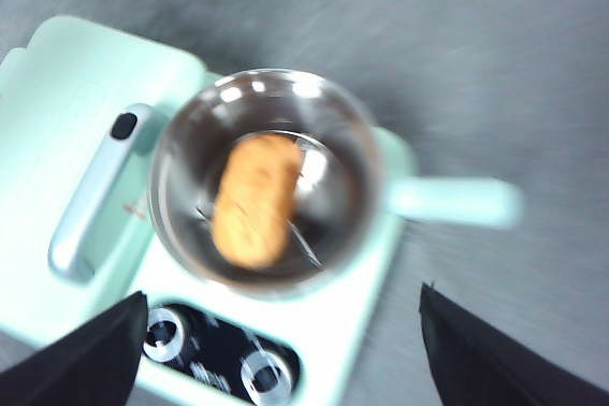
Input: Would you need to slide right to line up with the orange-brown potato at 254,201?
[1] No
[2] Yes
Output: 1
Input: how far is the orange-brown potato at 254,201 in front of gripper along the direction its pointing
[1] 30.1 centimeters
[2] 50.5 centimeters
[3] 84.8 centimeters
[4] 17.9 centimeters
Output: 4
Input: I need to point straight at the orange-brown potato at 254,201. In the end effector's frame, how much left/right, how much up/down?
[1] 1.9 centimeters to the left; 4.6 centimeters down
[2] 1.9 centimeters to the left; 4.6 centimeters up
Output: 1
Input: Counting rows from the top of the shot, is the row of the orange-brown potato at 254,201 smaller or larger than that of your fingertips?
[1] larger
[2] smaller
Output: 2
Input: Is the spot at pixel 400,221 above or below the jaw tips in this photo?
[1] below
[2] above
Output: 2
